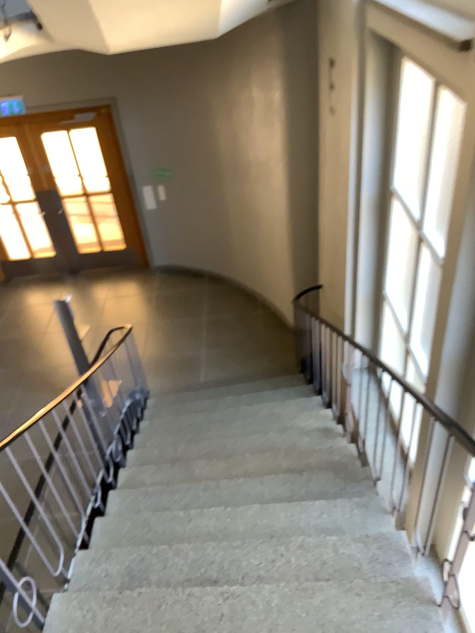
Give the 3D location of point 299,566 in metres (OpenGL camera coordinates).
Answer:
(0.29, -1.16, -2.41)

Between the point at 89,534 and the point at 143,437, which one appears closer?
the point at 89,534

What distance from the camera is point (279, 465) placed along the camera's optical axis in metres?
3.52

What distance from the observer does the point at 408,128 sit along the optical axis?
3.42 meters

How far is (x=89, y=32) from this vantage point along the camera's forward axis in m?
3.42

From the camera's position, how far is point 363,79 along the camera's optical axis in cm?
326

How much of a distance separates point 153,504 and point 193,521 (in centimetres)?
34

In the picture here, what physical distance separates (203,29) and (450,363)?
9.32ft

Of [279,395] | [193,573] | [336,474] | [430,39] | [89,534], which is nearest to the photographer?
[430,39]

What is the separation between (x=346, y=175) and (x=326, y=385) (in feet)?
5.49

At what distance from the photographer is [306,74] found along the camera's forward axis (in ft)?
14.3

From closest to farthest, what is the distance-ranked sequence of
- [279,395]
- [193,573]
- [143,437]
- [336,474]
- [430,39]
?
[430,39]
[193,573]
[336,474]
[143,437]
[279,395]

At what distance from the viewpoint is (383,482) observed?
2.93 metres

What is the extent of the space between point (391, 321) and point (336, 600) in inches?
95.1

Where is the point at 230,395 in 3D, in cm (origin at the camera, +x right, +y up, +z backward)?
(-6, -81, -500)

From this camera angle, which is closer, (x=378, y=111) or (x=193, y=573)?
(x=193, y=573)

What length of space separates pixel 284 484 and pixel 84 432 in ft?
4.05

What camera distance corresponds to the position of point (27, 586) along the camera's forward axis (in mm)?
2182

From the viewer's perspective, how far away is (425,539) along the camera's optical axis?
9.57ft

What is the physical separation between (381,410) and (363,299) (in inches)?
52.8

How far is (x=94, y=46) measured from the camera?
12.4 feet

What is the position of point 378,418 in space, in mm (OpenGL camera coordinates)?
(822, -626, -3082)
